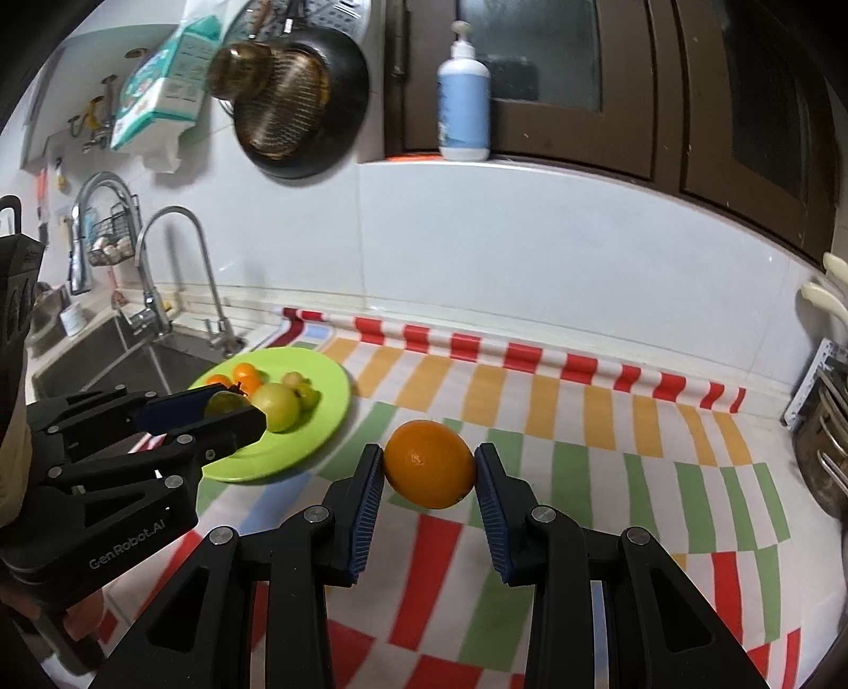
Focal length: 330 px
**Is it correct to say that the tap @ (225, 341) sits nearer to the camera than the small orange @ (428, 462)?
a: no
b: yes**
a

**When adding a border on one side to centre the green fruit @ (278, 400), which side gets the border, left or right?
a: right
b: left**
b

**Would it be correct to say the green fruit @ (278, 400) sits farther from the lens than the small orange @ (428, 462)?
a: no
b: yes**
b

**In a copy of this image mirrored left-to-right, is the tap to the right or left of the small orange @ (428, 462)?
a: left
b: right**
b

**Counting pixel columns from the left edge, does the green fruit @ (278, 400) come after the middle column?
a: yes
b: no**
b

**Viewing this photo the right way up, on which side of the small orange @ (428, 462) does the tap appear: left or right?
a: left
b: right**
a

